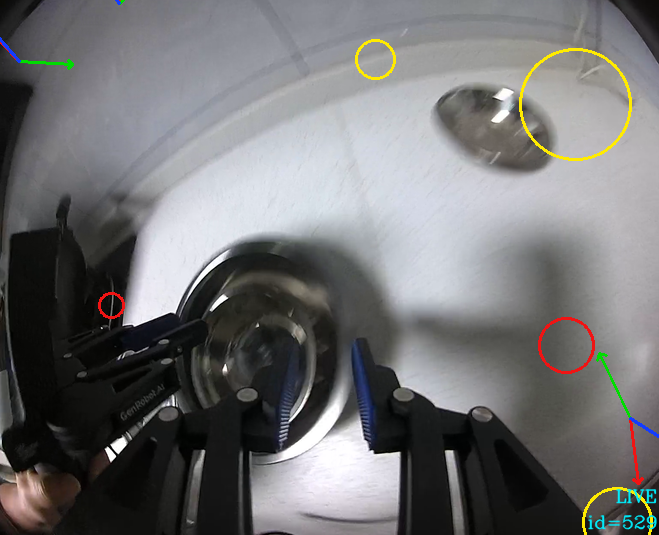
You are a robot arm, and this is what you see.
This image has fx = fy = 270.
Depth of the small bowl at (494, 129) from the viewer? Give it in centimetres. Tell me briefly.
Roughly 20.4 cm.
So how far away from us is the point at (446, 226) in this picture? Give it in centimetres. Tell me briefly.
Roughly 20.8 cm.
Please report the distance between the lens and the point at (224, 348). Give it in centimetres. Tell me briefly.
Looks like 21.4 cm.
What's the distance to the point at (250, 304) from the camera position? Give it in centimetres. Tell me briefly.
About 21.8 cm from the camera.
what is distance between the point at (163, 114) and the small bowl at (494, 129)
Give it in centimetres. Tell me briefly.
About 43.5 cm.
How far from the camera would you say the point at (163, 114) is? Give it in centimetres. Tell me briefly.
Estimated at 29.2 cm.
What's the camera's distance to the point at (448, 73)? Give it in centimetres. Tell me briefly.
27.7 cm from the camera.
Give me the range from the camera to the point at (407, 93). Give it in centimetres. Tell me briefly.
28.6 cm from the camera.
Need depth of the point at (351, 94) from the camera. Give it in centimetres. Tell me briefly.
About 31.8 cm.
